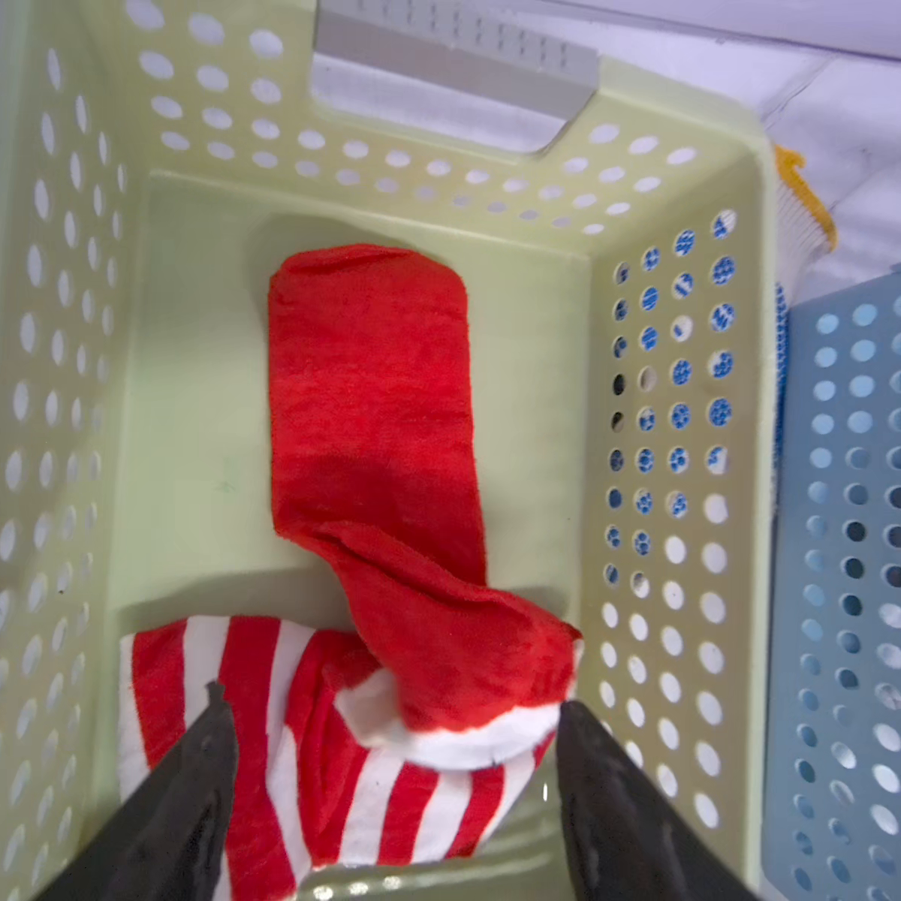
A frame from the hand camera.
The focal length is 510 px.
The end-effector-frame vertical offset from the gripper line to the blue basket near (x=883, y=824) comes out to 127 millimetres down.
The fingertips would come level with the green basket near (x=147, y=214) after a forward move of 138 millimetres.
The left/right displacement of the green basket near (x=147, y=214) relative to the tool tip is 94 millimetres to the left.
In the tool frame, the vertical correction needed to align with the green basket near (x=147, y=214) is 74 millimetres up.
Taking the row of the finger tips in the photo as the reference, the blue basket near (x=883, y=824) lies below it.
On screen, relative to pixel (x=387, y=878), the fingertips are higher.
